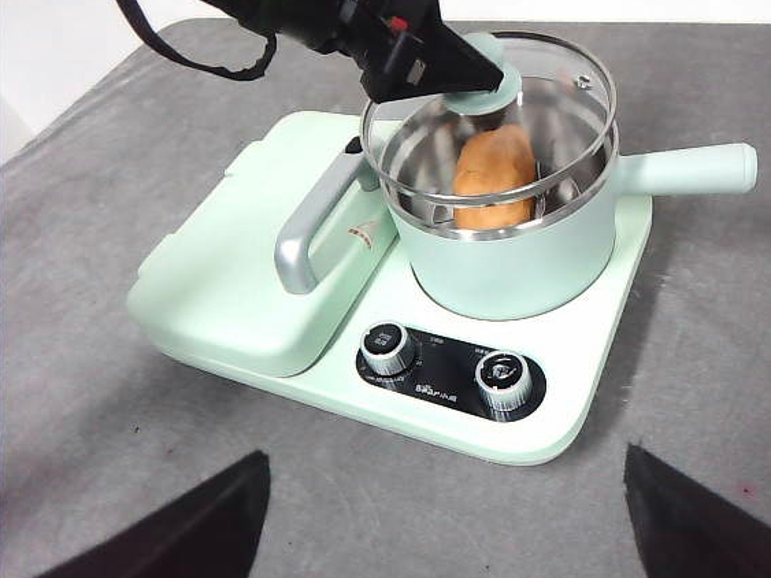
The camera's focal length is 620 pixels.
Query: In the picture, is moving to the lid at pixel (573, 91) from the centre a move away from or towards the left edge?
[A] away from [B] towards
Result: [A] away from
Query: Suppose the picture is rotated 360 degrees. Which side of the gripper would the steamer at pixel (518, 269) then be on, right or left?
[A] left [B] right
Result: [B] right
